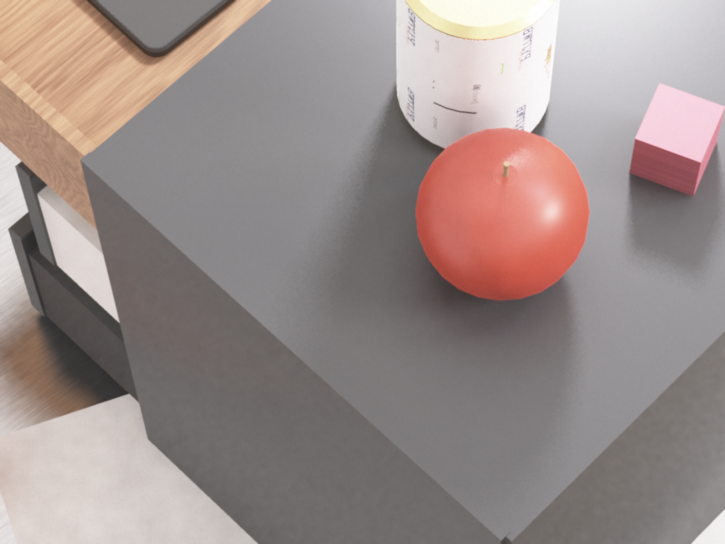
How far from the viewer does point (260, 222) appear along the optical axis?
113.1 centimetres

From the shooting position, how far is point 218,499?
4.670 ft

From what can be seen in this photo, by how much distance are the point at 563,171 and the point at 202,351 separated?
243 mm

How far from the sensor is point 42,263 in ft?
4.62

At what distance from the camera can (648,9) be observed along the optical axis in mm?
1182

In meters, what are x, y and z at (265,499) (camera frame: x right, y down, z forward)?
(-0.054, 0.127, 1.334)

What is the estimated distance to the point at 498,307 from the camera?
1.11 m

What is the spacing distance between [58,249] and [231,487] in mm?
169

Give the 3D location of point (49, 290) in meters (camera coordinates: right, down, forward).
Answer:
(-0.187, 0.011, 1.434)

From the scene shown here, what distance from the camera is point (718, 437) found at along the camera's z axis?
4.147 ft

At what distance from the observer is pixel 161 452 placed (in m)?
1.45

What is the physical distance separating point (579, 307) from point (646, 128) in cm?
8.9

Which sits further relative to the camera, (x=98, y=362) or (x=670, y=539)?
(x=98, y=362)

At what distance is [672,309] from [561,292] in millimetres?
52

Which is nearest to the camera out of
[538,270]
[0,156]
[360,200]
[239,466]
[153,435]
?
[538,270]

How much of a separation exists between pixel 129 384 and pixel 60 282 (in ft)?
0.28

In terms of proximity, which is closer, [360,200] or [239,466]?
[360,200]

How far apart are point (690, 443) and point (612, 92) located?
18.9cm

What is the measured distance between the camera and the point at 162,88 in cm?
129.4

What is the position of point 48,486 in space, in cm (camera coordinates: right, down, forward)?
(-18.9, 13.0, 144.3)

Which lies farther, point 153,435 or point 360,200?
point 153,435

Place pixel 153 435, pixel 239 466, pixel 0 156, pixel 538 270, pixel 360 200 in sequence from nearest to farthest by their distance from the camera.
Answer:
1. pixel 538 270
2. pixel 360 200
3. pixel 239 466
4. pixel 153 435
5. pixel 0 156

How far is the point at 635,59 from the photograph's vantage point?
3.836ft
